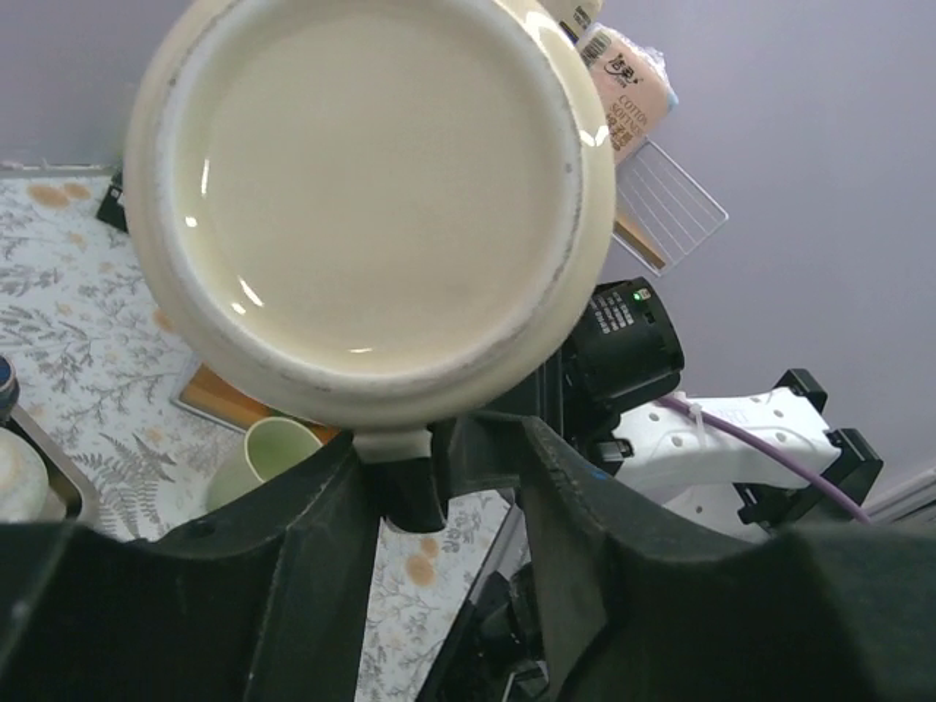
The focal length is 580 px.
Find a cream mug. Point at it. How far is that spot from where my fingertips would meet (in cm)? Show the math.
Where the fingertips would meet: at (451, 425), depth ≈ 14.9 cm
Cream mug: at (369, 183), depth ≈ 9.4 cm
Ahead = object depth - fingertip depth = 9.4 - 14.9 = -5.5 cm
Right of the fingertips ≈ -1.3 cm
Down from the fingertips ≈ -4.6 cm
Distance = √(ahead² + right² + down²) = √((-5.5)² + (-1.3)² + (-4.6)²) = 7.3 cm
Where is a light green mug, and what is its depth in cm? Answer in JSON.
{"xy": [278, 442], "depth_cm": 56.0}
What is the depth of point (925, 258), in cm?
64.8
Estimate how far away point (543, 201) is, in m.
0.09
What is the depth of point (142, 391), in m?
0.57
